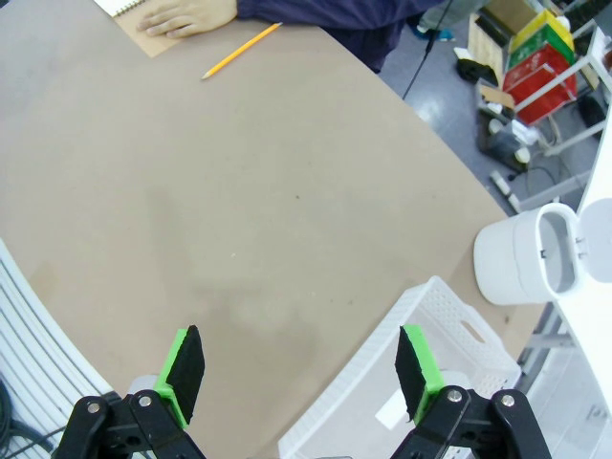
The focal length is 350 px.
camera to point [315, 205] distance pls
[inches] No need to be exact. 18 in from the camera.
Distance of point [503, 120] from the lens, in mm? It's 1623 mm away.
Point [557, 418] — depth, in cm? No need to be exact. Looks like 111 cm.
